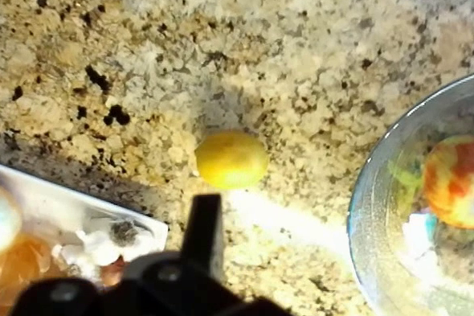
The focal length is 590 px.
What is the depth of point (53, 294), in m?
0.104
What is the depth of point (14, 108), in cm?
61.2
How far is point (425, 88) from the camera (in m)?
0.547
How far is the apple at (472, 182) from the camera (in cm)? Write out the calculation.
Real size: about 7.9 cm
Edge pixels: (472, 136), (472, 227)
Size in pixels = 227 - 136 = 91 px
Depth = focal length * real size / size in pixels = 590 * 7.9 / 91 = 51.2 cm
